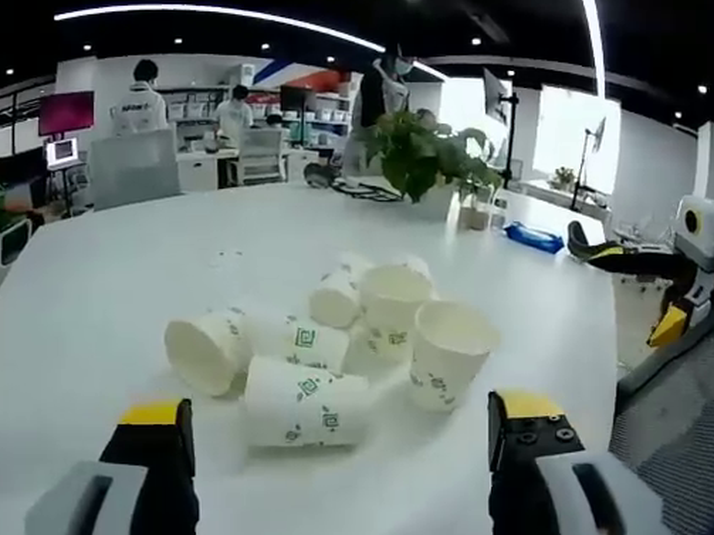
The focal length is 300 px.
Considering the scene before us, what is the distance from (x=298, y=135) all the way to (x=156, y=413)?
4.254 metres

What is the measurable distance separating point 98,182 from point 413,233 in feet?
4.500

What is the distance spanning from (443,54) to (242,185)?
4.468 m

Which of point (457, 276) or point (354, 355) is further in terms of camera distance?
point (457, 276)

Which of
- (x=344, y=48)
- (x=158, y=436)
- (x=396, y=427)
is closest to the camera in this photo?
(x=158, y=436)

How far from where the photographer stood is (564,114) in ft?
12.897

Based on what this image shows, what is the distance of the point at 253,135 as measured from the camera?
2.629 meters

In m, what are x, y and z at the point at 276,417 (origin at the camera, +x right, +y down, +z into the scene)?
(-0.049, 0.095, 0.166)

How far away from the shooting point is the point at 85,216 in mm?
651

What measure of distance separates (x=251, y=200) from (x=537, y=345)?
82.7 cm

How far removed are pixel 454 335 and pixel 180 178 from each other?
2.761 metres

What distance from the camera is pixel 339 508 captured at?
0.506 ft

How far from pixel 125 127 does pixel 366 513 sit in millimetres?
2425

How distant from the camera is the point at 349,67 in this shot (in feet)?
17.820

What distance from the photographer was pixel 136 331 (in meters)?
0.279

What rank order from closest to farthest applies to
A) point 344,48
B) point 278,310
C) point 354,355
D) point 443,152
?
point 278,310 → point 354,355 → point 443,152 → point 344,48

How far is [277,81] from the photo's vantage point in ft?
16.359

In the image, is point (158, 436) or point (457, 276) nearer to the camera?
point (158, 436)

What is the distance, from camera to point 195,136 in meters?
4.035

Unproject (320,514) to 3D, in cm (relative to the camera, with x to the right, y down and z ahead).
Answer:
(-2.1, 16.5, 14.9)

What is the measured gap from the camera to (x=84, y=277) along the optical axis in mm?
354

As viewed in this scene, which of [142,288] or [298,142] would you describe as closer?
[142,288]

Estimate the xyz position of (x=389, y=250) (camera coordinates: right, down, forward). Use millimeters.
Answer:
(64, -33, 587)
